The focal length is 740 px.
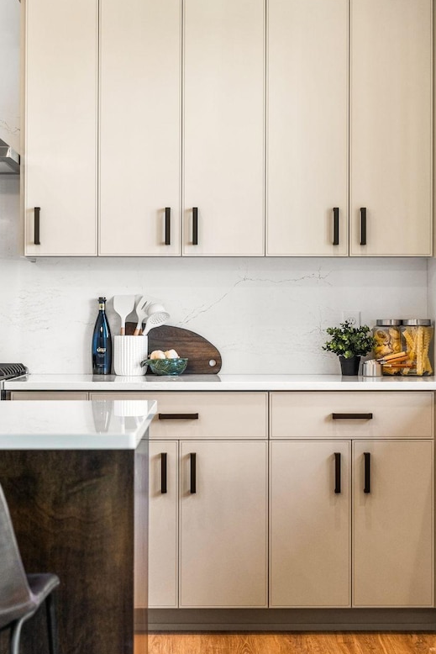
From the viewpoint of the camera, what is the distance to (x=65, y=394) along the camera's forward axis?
2883 mm

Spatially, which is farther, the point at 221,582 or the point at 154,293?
the point at 154,293

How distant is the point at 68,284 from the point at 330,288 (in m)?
1.22

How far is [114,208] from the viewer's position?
309 centimetres

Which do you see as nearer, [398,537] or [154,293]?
[398,537]

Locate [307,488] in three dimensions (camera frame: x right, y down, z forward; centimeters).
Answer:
(35, 63, 289)

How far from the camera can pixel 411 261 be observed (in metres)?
3.40

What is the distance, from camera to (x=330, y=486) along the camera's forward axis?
9.48 ft

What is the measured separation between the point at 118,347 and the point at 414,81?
5.54ft

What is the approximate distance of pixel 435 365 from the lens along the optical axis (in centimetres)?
323

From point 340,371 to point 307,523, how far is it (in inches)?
31.7

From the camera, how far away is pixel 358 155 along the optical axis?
3.09m

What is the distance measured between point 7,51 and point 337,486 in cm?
241

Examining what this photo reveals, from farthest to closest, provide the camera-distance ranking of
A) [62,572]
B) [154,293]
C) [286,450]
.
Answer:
[154,293], [286,450], [62,572]

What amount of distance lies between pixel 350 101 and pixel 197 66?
0.66 meters

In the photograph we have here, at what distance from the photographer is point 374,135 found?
308cm

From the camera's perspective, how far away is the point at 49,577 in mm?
1473

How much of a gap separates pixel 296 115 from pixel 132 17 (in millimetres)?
799

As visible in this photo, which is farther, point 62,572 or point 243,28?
point 243,28

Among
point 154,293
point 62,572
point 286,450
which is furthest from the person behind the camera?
point 154,293

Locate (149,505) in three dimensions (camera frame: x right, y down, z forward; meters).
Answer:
(-0.26, 0.69, 2.88)

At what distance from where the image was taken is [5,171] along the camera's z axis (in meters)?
3.29

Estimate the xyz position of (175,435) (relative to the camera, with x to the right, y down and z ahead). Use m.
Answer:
(-0.16, 0.42, 2.88)
